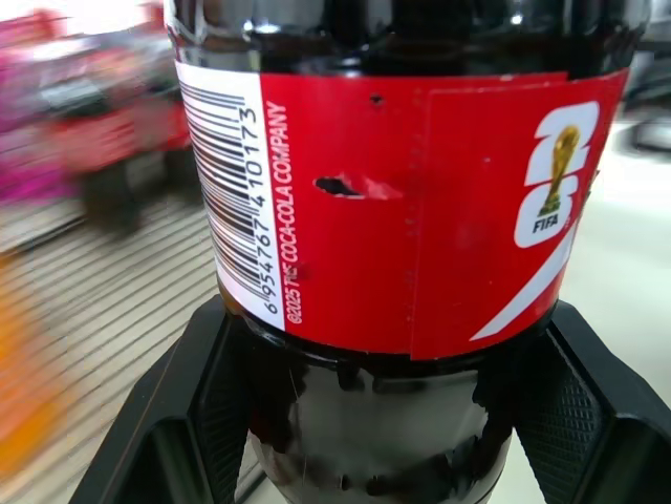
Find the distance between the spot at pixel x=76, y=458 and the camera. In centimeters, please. Approx. 20.2cm.
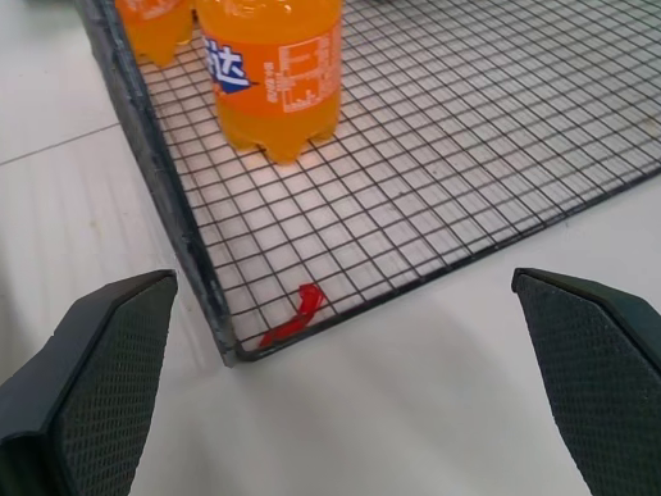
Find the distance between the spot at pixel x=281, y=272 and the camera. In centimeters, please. Approx. 20.9cm.
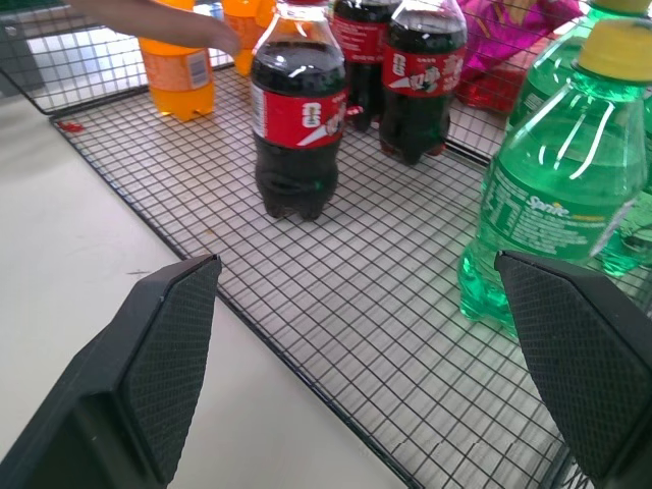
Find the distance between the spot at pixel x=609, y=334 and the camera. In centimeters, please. Approx. 6.4cm.
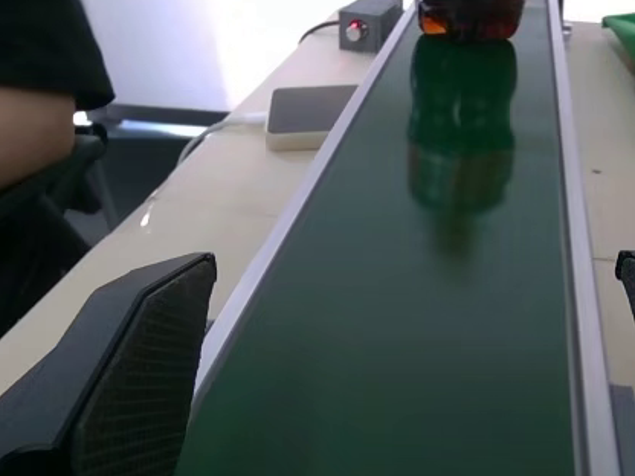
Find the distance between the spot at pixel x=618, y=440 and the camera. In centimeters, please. Approx. 11.9cm.
